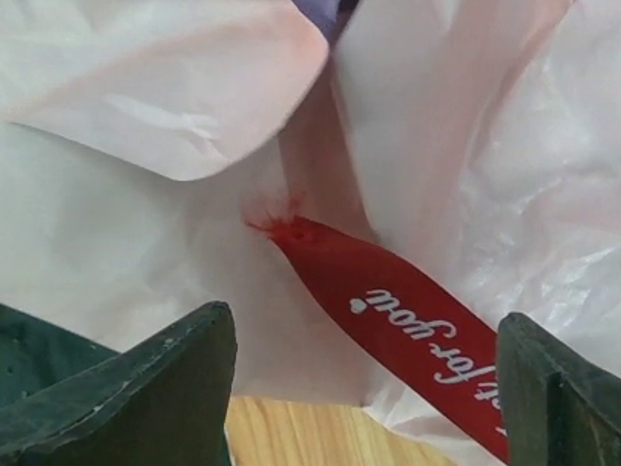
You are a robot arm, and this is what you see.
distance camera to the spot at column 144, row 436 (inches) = 3.9
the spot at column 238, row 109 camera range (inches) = 5.2
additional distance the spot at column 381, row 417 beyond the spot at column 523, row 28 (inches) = 2.0
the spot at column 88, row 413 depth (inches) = 3.5
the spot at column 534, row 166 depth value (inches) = 6.8
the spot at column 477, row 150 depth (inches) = 7.3
